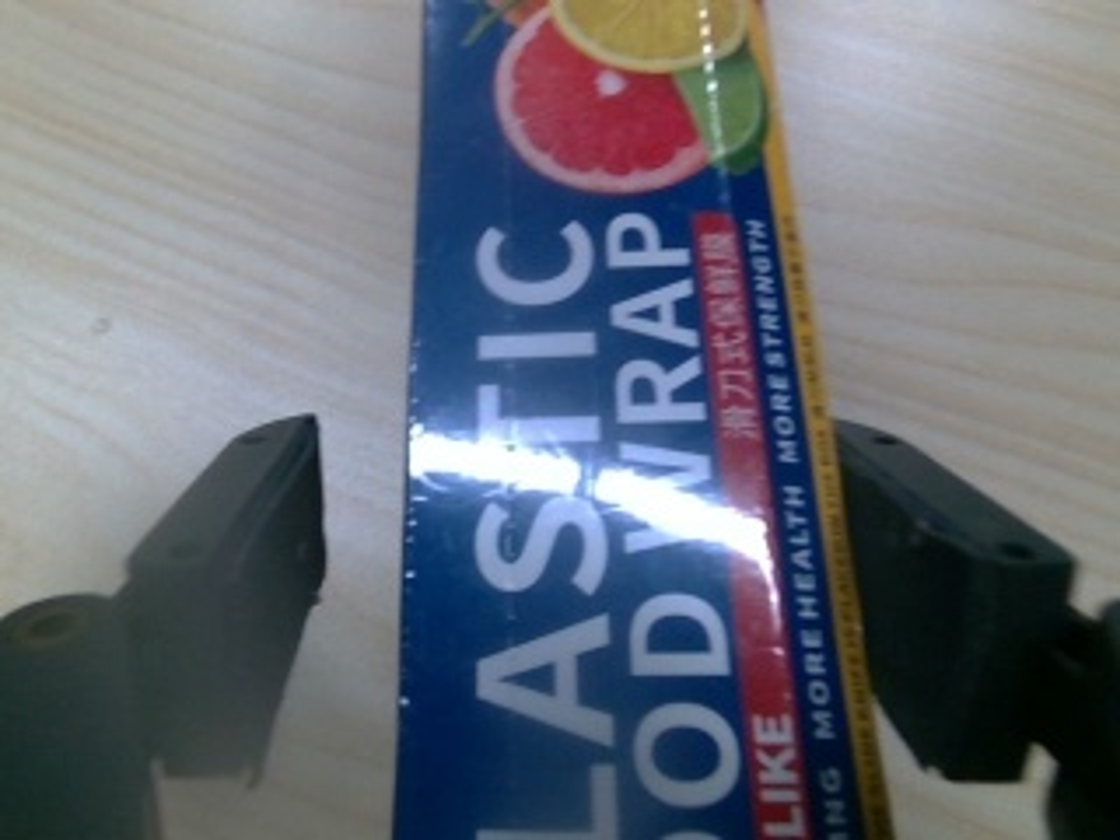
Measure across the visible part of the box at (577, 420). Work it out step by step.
Actual span ≈ 4.5 cm
Edges: (411, 420), (827, 420)
Span in pixels = 827 − 411 = 416 px
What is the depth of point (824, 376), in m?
0.148
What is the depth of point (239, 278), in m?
0.150
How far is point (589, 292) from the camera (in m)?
0.088
